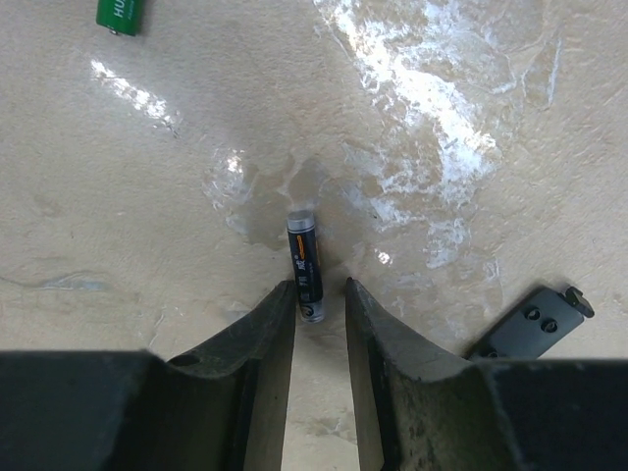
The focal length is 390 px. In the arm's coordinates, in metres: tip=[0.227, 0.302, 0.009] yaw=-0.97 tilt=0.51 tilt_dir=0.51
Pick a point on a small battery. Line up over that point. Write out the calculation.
Small battery: pixel (301, 233)
Spot straight below the gripper: (318, 287)
Error right in the image ≈ -0.006 m
Error up in the image ≈ 0.025 m
Image right, in the arm's axes = (cos(yaw), sin(yaw)) = (cos(-0.97), sin(-0.97)) = (0.565, -0.825)
Image up, in the arm's axes = (-sin(yaw), cos(yaw)) = (0.825, 0.565)
Move = error right · image right + error up · image up = -0.006 · (0.565, -0.825) + 0.025 · (0.825, 0.565) = (0.017, 0.019) m
Goal = tip + move = (0.227, 0.302) + (0.017, 0.019) = (0.244, 0.321) m
Length of the move = √(0.017² + 0.019²) = 0.025 m
Lined up to begin with (within 0.02 m)? 0.025 ≥ 0.02, so no
